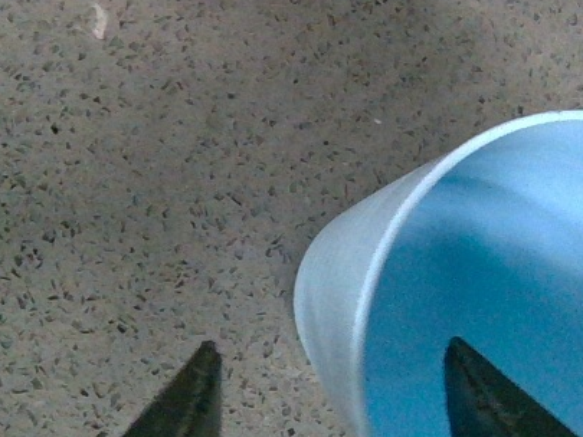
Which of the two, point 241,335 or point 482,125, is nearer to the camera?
point 241,335

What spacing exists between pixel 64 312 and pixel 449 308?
10.4 centimetres

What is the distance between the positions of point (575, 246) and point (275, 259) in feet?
0.248

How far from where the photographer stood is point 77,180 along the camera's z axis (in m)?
0.150

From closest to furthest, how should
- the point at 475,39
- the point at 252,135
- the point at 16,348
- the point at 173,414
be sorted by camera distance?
1. the point at 173,414
2. the point at 16,348
3. the point at 252,135
4. the point at 475,39

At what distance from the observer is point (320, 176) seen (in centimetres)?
16.7

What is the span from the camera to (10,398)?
0.141 m

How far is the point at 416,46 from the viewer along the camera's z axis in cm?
17.8

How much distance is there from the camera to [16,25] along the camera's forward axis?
150 mm

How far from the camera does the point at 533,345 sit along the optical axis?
0.450ft

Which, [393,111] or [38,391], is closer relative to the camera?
[38,391]

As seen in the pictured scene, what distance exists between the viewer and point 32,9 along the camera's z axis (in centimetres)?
15.1

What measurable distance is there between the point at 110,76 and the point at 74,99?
1.1 cm

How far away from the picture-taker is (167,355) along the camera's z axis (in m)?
0.151

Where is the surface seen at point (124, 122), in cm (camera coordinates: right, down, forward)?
(-4.5, -2.6, 15.4)

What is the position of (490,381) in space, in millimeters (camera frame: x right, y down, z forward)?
(30, 24, 85)

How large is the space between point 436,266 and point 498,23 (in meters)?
0.085

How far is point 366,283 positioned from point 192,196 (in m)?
0.089

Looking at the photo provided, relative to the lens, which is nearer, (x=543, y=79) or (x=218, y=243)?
(x=218, y=243)

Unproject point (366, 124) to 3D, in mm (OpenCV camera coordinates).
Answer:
(22, -28, 172)

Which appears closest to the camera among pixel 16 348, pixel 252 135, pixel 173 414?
pixel 173 414

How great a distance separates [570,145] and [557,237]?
0.036 meters

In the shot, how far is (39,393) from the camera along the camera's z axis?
143 mm
